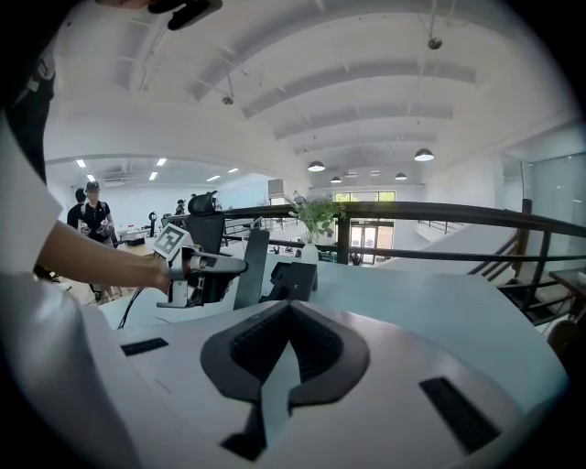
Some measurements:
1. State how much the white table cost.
Can't tell from the photo.
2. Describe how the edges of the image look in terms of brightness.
Dark, with black corners.
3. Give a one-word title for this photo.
Workspace
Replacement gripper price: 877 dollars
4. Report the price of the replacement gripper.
The replacement gripper costs 877 dollars.
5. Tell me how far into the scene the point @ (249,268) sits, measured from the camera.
0.26m
